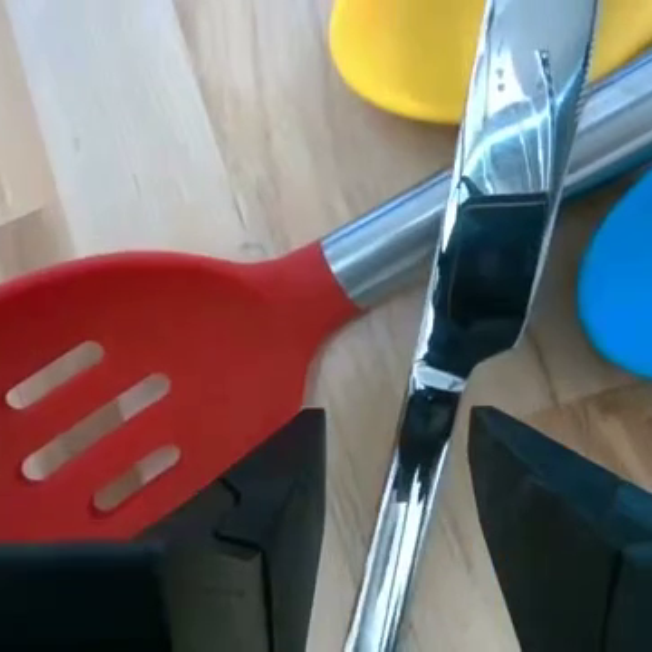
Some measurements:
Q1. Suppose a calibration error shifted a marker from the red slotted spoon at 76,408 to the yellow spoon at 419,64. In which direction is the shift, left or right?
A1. right

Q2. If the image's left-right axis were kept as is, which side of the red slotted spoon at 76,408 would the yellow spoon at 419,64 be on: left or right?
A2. right

